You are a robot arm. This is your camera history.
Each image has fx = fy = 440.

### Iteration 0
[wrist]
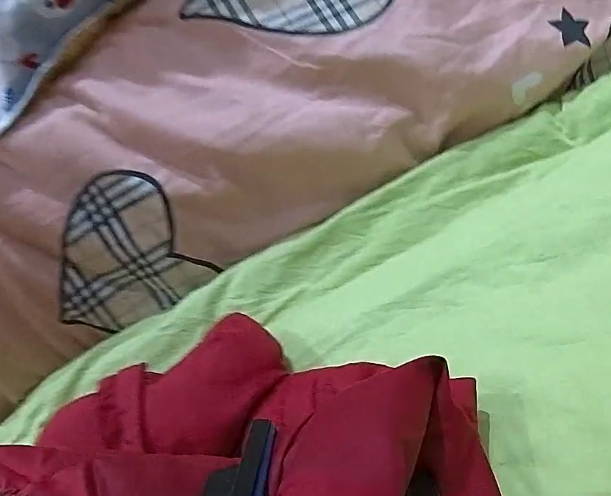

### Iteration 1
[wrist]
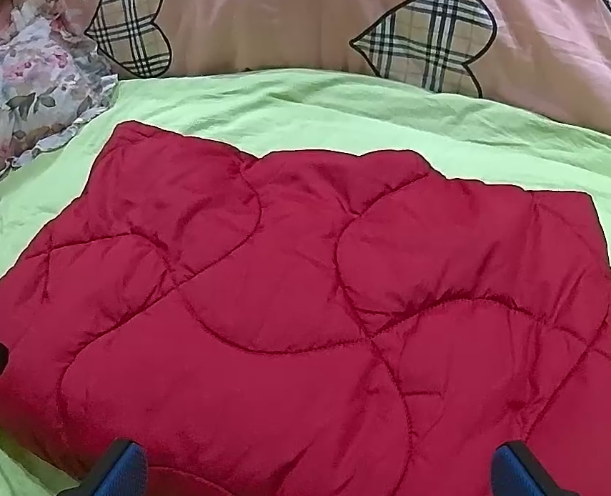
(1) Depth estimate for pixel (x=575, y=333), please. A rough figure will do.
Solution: around 0.23 m
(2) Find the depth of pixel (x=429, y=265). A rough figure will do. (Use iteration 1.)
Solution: around 0.26 m
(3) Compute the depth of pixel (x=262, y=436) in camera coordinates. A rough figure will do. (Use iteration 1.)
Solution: around 0.20 m
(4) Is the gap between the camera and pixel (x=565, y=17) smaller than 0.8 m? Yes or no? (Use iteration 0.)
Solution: yes
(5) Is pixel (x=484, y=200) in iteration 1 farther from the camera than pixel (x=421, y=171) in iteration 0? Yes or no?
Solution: no
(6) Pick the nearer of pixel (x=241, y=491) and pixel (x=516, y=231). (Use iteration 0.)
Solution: pixel (x=241, y=491)
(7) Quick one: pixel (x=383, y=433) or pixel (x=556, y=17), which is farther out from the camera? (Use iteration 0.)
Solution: pixel (x=556, y=17)
